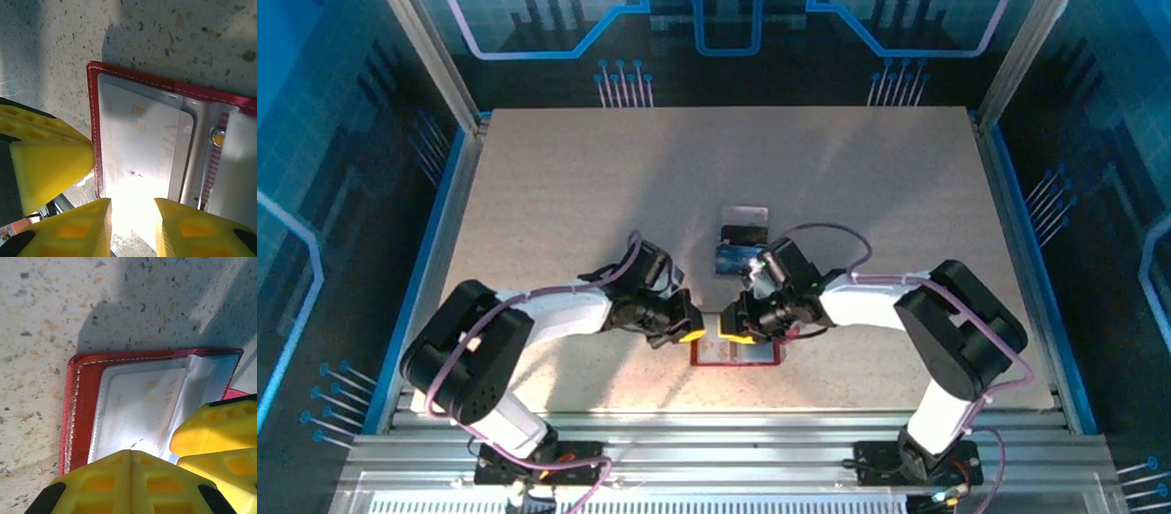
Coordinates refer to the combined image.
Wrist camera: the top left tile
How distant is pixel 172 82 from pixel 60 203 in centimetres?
27.3

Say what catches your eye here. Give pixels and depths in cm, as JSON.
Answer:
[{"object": "metal snap", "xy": [218, 138], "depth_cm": 7.3}]

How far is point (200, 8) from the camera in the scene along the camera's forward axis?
0.226ft

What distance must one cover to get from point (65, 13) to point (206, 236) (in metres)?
0.139

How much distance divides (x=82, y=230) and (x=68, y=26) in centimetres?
11.9

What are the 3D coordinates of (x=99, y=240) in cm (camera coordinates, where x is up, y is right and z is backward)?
(-3.4, -0.9, -6.3)

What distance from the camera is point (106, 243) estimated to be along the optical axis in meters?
0.078

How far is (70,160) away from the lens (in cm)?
10.0

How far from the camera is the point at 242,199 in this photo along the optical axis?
70mm

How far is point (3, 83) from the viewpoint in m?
0.315

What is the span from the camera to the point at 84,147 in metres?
0.104

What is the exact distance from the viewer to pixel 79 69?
13.9 centimetres

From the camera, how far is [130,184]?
0.389ft

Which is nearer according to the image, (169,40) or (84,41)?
(169,40)

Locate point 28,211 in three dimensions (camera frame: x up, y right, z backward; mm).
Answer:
(-37, -44, -92)

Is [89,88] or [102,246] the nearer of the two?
[102,246]

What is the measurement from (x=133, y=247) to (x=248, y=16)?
0.542 ft

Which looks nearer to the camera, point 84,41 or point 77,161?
point 77,161
